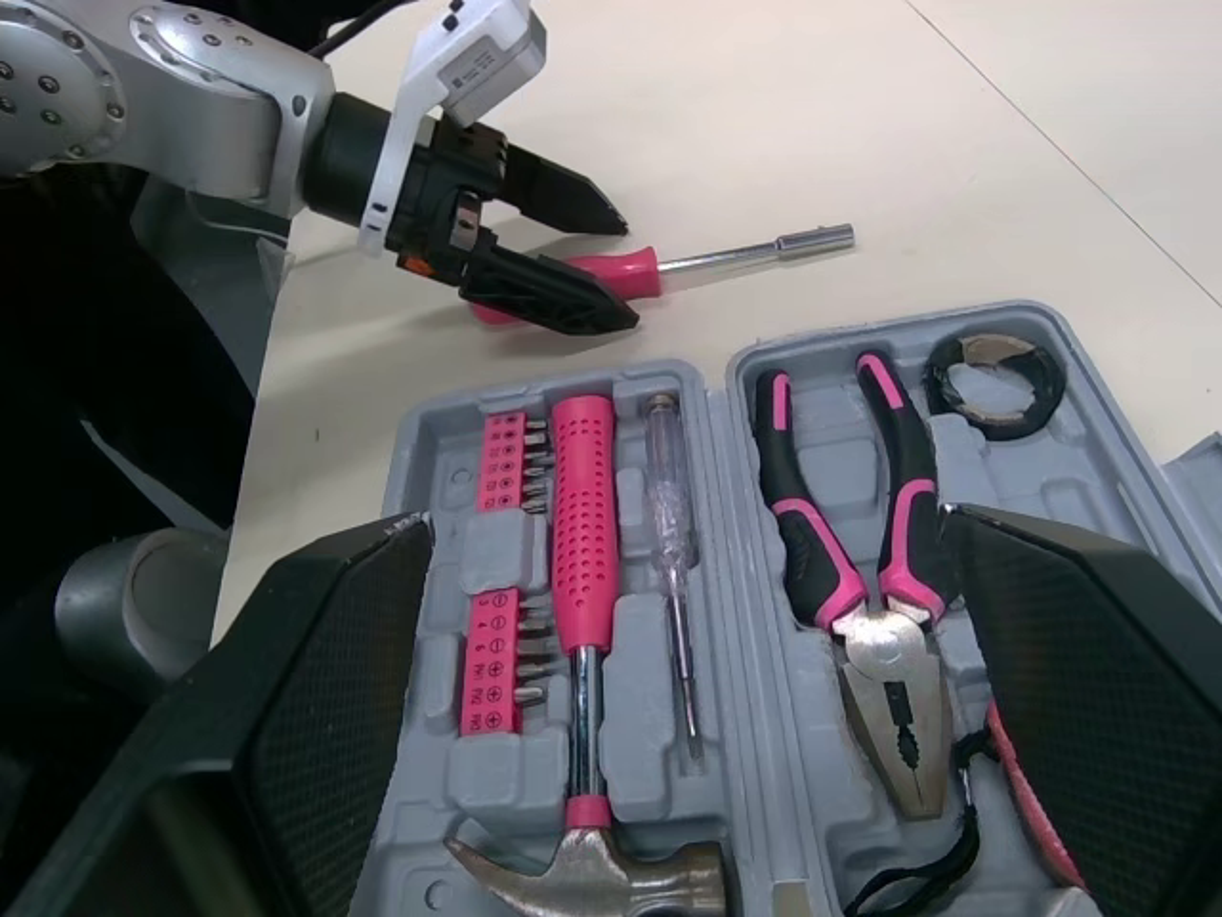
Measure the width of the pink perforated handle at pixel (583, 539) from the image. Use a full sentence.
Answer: In reality, the pink perforated handle at pixel (583, 539) is 0.8 inches wide.
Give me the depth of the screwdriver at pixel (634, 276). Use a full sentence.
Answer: Relative to the camera, the screwdriver at pixel (634, 276) sits at a depth of 12.9 inches.
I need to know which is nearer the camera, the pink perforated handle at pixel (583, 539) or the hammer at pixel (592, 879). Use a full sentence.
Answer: In the comparison between the pink perforated handle at pixel (583, 539) and the hammer at pixel (592, 879), the closer to the camera is the hammer.
